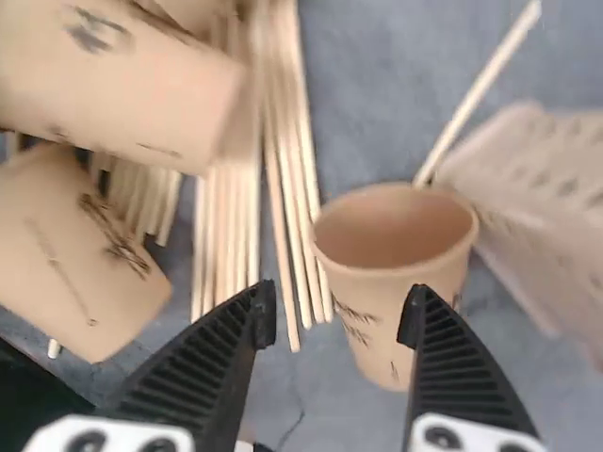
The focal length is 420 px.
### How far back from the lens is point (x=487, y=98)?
0.228 m.

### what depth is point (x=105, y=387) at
0.265 m.

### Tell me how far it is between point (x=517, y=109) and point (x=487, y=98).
0.017 m.

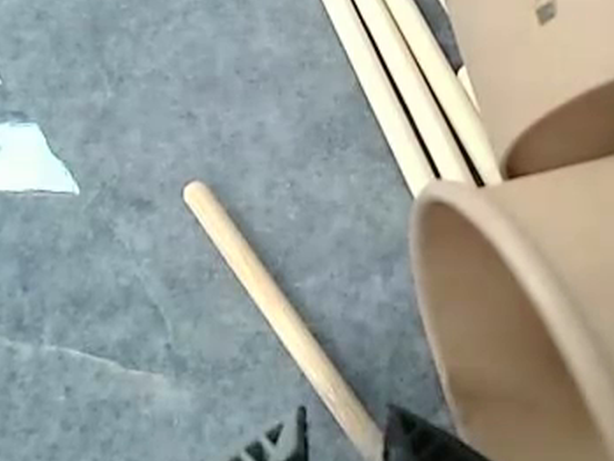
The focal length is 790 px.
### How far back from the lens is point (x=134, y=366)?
0.156 m.

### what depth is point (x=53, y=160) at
0.174 m.

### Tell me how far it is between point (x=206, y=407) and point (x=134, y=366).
0.017 m.

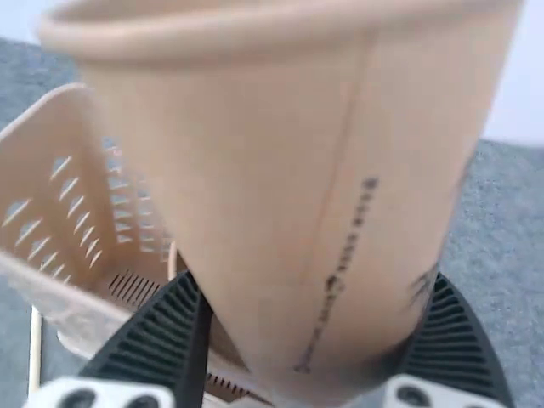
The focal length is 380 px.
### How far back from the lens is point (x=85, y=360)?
0.243 m.

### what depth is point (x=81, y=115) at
0.178 m.

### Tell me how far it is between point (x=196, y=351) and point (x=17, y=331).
0.213 m.

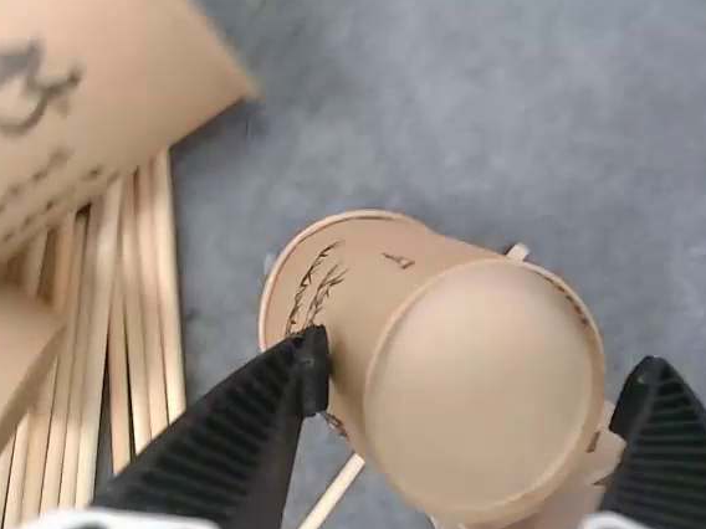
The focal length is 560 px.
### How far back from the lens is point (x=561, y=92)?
0.199 m.

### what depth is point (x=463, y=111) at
0.196 m.

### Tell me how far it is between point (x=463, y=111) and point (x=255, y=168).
0.075 m.

